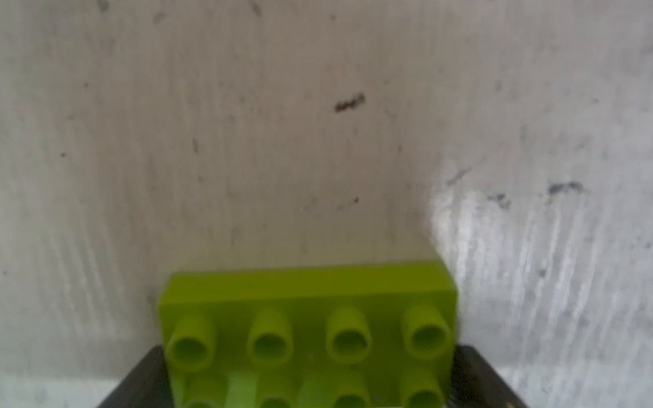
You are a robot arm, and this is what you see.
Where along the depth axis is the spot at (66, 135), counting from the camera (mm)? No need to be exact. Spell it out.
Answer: seventy-three millimetres
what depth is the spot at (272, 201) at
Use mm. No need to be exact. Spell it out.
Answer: eighty-two millimetres
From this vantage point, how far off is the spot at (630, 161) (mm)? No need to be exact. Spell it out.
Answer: eighty-three millimetres
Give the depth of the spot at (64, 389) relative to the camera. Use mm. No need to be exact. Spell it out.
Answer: one hundred one millimetres
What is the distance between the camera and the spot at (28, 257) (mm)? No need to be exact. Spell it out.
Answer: eighty-four millimetres
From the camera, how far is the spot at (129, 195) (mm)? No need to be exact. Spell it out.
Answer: seventy-nine millimetres
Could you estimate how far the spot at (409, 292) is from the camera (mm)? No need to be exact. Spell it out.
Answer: eighty-four millimetres
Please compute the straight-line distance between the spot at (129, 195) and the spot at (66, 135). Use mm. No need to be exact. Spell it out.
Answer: sixteen millimetres
